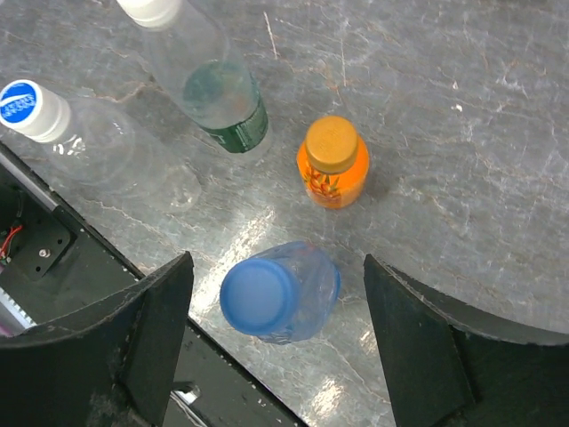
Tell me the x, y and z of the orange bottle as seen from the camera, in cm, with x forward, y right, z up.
25.4, 3.7, 4.0
